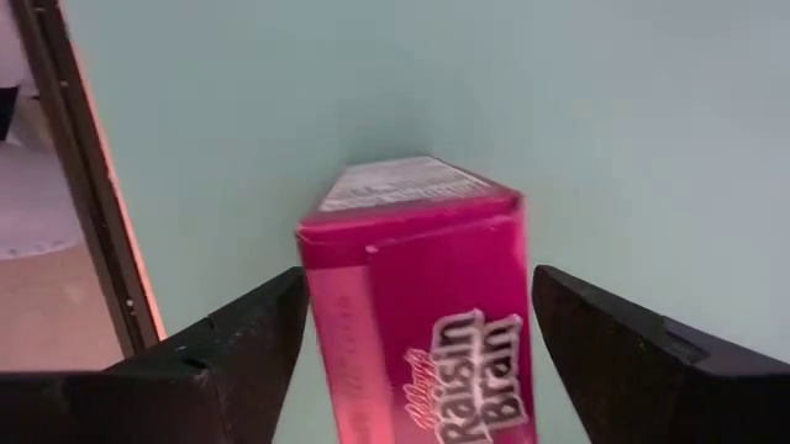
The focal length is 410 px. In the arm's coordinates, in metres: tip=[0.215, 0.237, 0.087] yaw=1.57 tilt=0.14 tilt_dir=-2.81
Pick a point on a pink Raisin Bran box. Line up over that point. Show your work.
Pink Raisin Bran box: at (420, 296)
Going straight down, the gripper lands at: (444, 287)
Error right in the image ≈ -0.006 m
Error up in the image ≈ 0.009 m, ignoring height (the point only appears below the landing spot because of the viewpoint)
Image right, in the arm's axes = (cos(yaw), sin(yaw)) = (cos(1.57), sin(1.57)) = (0.001, 1.000)
Image up, in the arm's axes = (-sin(yaw), cos(yaw)) = (-1.000, 0.001)
Move = error right · image right + error up · image up = -0.006 · (0.001, 1.000) + 0.009 · (-1.000, 0.001) = (-0.009, -0.006) m
New position = tip + move = (0.215, 0.237) + (-0.009, -0.006) = (0.206, 0.231) m
Distance to move = √((-0.009)² + (-0.006)²) = 0.011 m
Lined up already (within 0.02 m)? 0.011 < 0.02, so yes
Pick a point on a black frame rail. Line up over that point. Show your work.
Black frame rail: at (85, 196)
Going straight down, the gripper lands at: (444, 287)
Error right in the image ≈ -0.167 m
Error up in the image ≈ 0.008 m
Image right, in the arm's axes = (cos(yaw), sin(yaw)) = (cos(1.57), sin(1.57)) = (0.001, 1.000)
Image up, in the arm's axes = (-sin(yaw), cos(yaw)) = (-1.000, 0.001)
Move = error right · image right + error up · image up = -0.167 · (0.001, 1.000) + 0.008 · (-1.000, 0.001) = (-0.008, -0.167) m
New position = tip + move = (0.215, 0.237) + (-0.008, -0.167) = (0.207, 0.070) m
Distance to move = √((-0.008)² + (-0.167)²) = 0.167 m
Lined up already (within 0.02 m)? 0.167 ≥ 0.02, so no
